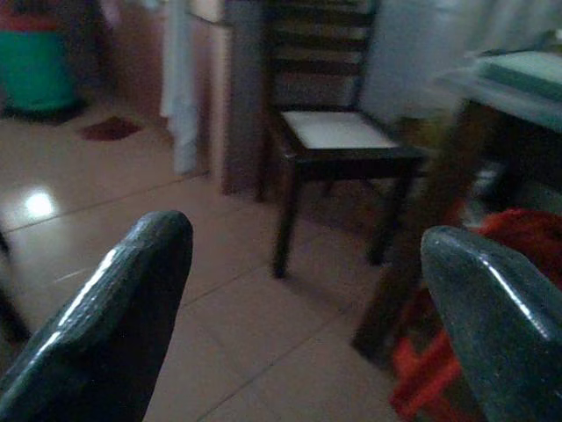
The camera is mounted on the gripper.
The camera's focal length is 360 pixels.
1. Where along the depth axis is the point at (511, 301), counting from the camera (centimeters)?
About 6.8 cm from the camera.
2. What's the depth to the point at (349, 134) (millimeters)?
It's roughly 1008 mm from the lens.
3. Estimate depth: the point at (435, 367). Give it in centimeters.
About 71.5 cm from the camera.
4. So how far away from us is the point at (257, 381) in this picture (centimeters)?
I'd say 84.6 cm.
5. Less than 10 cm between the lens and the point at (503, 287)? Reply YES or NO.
YES
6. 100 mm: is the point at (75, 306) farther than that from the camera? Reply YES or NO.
NO
